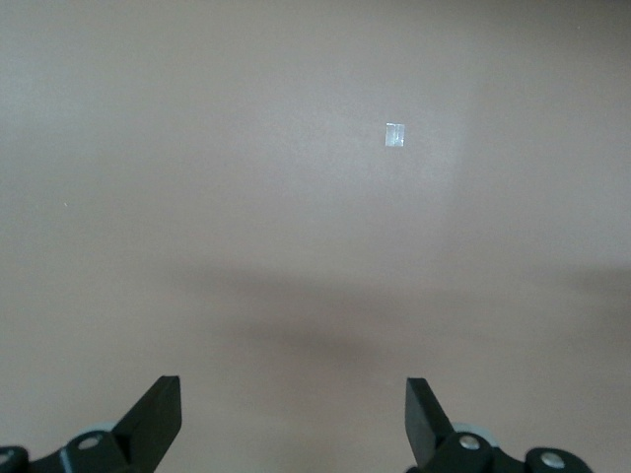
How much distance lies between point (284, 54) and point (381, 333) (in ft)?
1.32

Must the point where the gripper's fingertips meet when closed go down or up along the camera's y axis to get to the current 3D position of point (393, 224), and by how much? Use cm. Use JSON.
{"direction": "up", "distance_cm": 8.5}

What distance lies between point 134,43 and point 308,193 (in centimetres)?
30.7

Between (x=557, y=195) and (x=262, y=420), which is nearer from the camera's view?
(x=557, y=195)

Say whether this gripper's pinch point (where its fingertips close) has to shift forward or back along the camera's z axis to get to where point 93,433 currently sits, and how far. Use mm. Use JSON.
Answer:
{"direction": "back", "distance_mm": 57}

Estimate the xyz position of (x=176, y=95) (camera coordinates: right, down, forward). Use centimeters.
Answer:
(-19.1, -19.7, 51.3)

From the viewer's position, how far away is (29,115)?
523 mm

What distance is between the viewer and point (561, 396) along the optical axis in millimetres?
540

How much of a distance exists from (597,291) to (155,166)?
63.5 cm

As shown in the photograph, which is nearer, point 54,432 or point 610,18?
point 610,18

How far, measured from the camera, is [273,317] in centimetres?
54.3

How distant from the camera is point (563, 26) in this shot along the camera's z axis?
19.09 inches

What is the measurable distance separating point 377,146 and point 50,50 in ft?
1.51

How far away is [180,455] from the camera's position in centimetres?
57.3

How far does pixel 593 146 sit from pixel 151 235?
611mm

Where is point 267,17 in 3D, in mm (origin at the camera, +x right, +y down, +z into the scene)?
(-67, -293, 497)

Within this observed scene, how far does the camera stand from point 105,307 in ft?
1.81

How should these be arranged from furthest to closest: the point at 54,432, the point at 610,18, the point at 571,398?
the point at 54,432
the point at 571,398
the point at 610,18

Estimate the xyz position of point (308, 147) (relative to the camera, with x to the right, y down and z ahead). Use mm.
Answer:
(-14, -126, 515)

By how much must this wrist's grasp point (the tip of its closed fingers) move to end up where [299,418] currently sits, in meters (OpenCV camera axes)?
(-0.018, 0.199, 0.395)

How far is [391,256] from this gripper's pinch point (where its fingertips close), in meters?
0.38

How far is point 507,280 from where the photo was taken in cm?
52.5

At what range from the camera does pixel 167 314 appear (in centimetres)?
54.8

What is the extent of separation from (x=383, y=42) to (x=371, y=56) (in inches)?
0.90

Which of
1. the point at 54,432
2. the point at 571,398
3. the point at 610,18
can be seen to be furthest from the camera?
the point at 54,432

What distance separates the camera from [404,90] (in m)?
0.50
